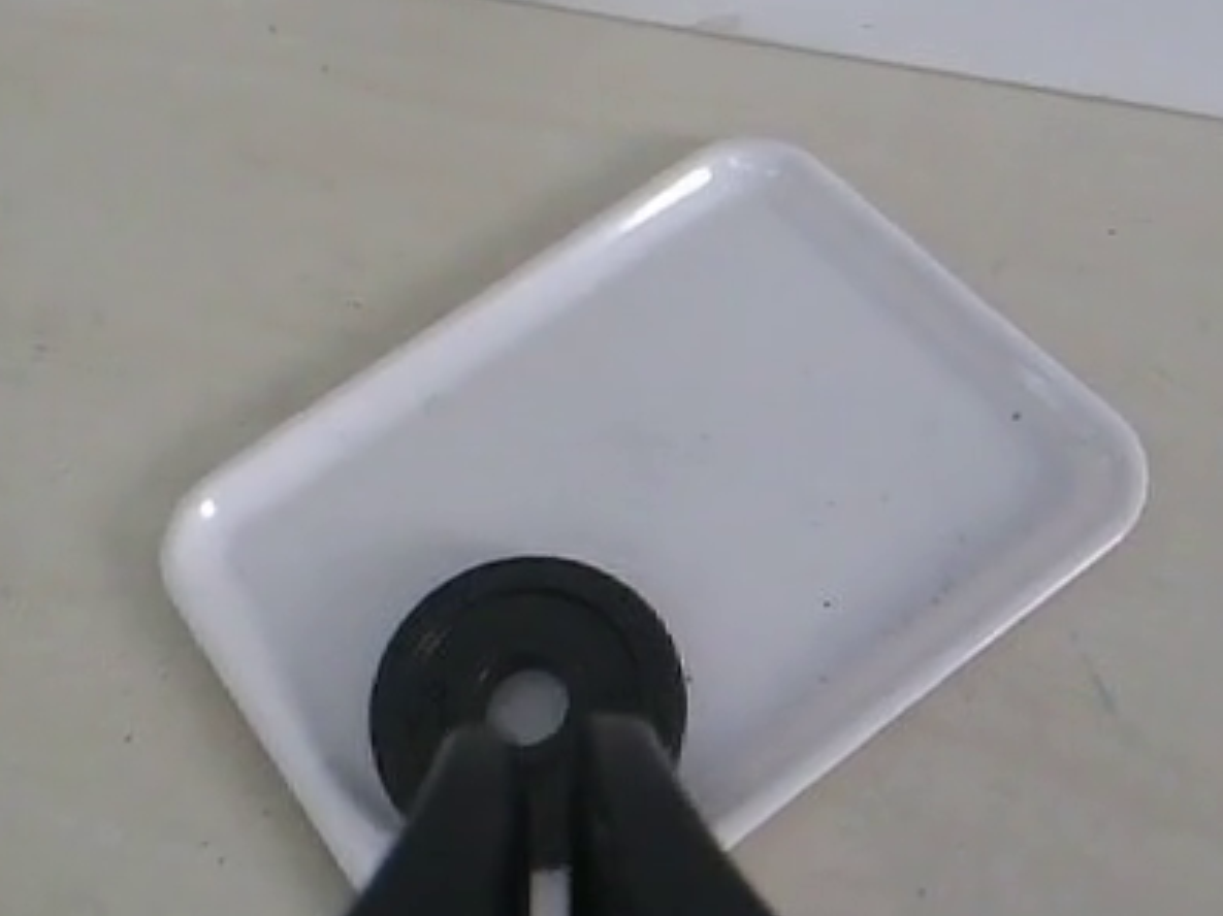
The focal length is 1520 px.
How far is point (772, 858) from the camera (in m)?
0.428
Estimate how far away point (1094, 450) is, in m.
0.474
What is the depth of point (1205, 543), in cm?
46.1
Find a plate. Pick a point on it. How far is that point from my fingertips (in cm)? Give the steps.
Where the fingertips would meet: pixel (535, 825), depth ≈ 12.0 cm
Plate: pixel (490, 626), depth ≈ 46.6 cm
Forward = object depth - fingertip depth = 46.6 - 12.0 = 34.6 cm
Right of the fingertips ≈ -1.5 cm
Down from the fingertips ≈ 3.1 cm
Total distance = √(forward² + right² + down²) = √(34.6² + (-1.5)² + 3.1²) = 34.8 cm
